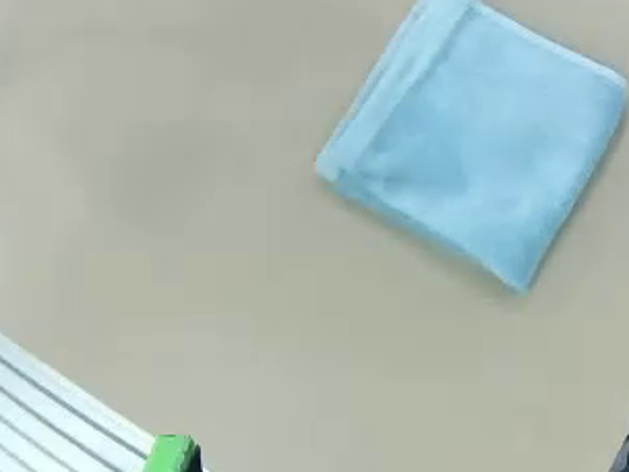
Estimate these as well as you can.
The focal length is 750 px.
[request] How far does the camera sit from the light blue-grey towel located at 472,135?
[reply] 537 millimetres
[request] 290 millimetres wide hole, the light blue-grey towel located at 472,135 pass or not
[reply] Yes
